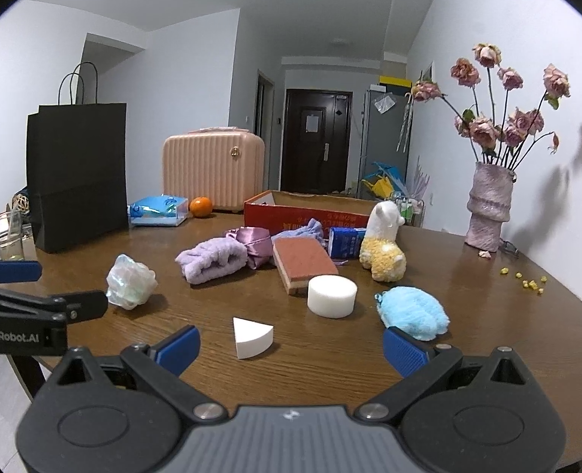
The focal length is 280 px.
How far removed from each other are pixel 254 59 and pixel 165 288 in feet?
12.07

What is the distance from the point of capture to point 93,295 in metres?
0.15

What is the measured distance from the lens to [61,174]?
44.6 cm

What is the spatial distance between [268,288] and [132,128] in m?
3.69

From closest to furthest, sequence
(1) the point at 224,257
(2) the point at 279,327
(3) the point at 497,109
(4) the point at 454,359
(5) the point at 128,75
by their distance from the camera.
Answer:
(4) the point at 454,359 < (2) the point at 279,327 < (1) the point at 224,257 < (3) the point at 497,109 < (5) the point at 128,75

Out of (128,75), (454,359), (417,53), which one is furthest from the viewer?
(128,75)

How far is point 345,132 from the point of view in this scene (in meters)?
4.71

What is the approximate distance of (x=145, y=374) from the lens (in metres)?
0.07

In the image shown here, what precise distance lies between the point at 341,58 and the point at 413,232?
450.9 cm

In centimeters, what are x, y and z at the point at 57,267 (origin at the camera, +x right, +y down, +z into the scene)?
(-43.7, 4.5, 39.1)

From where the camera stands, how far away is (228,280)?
1.312 ft

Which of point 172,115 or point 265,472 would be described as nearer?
point 265,472

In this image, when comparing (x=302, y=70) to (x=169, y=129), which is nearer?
(x=169, y=129)

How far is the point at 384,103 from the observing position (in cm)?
285.3

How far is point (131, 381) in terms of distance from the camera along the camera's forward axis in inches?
2.85

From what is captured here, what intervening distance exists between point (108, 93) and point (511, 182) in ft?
14.53

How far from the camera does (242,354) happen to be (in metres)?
0.24

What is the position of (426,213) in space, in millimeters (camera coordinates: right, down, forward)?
(1054, -195, 2017)

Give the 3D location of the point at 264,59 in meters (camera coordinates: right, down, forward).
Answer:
(-0.378, -2.572, 3.485)

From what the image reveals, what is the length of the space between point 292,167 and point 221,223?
4551 mm

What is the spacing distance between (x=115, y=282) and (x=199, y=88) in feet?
10.36

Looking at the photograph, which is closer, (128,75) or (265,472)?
(265,472)

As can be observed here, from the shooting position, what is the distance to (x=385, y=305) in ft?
0.99
